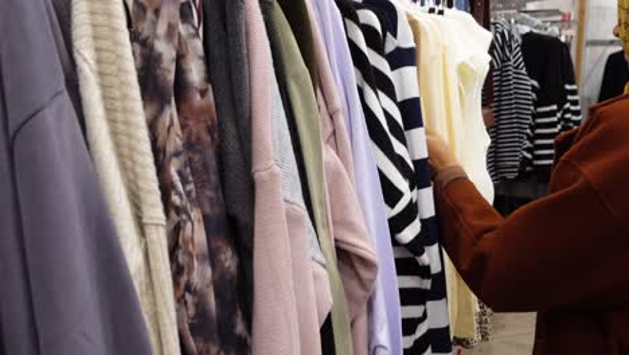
When sizing up the black garment at <508, 106> and the hanging garment at <440, 124>, the larger one is the hanging garment.
The black garment at <508, 106> and the hanging garment at <440, 124> are 4.3ft apart.
